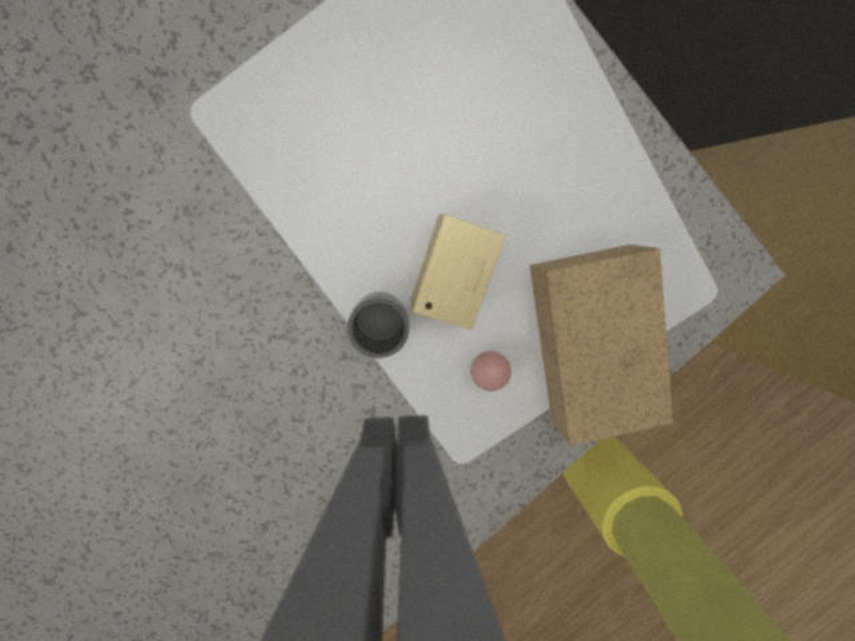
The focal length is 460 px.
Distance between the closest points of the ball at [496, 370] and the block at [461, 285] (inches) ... 1.5
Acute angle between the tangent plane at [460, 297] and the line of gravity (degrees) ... 89
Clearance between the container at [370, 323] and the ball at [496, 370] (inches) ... 2.8
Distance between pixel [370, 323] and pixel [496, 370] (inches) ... 5.1
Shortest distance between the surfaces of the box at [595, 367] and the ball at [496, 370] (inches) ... 1.5
